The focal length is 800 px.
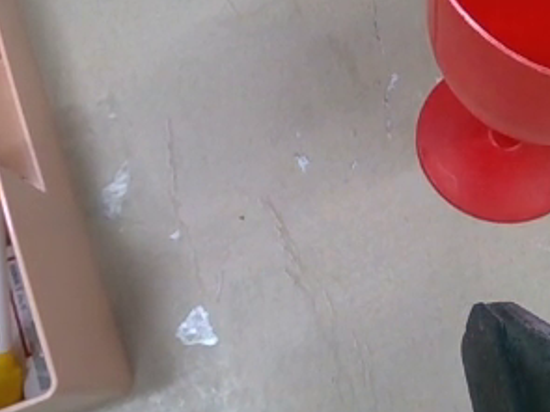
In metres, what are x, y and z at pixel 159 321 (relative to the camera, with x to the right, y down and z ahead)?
(-0.050, 0.049, 0.347)

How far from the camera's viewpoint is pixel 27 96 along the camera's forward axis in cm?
34.4

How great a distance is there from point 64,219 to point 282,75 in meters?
0.116

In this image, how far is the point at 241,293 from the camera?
34.5 cm

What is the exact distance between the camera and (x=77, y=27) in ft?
1.251

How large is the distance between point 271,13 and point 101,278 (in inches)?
5.63

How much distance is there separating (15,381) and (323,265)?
0.133m

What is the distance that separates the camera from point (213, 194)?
0.356m

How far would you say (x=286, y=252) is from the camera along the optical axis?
34.7 cm

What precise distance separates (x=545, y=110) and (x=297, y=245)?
162mm

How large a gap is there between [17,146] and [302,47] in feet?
0.444

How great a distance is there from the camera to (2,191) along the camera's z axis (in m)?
0.274

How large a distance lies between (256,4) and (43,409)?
201 mm

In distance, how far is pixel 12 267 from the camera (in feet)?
1.030

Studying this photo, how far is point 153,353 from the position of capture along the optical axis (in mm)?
345

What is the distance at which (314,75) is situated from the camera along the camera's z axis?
1.188 feet

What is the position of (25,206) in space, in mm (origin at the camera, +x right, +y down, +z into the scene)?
(-91, 0, 292)

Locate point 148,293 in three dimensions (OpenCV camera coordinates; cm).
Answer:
(-5.5, 3.8, 35.0)
